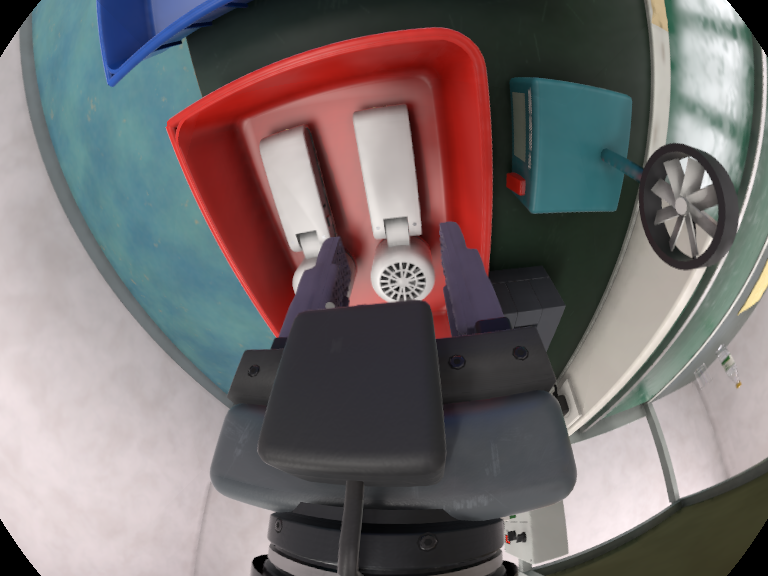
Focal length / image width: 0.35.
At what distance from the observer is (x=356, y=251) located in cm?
27.9

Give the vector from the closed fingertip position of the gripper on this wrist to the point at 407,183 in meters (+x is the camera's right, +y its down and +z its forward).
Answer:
(0.013, -0.058, 0.041)

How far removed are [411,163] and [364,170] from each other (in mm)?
36

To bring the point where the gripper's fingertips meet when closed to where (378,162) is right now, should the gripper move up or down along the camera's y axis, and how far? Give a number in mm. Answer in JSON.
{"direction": "up", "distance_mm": 72}

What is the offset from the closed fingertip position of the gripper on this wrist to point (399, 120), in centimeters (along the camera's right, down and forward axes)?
(0.6, -9.9, 1.4)

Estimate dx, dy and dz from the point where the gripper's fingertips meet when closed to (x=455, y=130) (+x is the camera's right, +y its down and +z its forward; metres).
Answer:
(0.047, -0.093, 0.014)

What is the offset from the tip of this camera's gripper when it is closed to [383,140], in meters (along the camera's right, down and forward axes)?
(-0.005, -0.086, 0.023)

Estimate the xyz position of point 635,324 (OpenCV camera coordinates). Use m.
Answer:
(0.322, 0.047, 0.237)

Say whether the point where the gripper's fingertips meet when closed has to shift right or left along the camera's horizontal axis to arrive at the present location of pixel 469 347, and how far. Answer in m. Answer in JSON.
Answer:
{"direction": "right", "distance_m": 0.018}

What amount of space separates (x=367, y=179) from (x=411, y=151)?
4.0 cm

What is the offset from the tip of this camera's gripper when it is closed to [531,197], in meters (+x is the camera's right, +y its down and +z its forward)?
(0.112, -0.049, 0.027)

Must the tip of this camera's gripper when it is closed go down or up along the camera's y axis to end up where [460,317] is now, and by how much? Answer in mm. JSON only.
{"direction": "down", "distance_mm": 33}

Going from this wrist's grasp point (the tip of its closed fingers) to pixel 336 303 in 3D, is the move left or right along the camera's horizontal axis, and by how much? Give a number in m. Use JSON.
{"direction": "left", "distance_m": 0.028}

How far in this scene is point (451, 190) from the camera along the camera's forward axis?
0.734ft

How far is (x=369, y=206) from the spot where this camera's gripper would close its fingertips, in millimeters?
71

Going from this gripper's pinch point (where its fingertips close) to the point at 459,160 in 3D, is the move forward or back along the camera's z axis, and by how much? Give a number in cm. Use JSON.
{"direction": "forward", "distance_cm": 2.7}

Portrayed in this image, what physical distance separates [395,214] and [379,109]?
0.09m

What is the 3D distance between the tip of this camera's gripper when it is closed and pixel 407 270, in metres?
0.07

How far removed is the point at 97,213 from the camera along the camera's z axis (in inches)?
38.81

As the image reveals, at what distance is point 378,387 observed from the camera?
0.139 ft
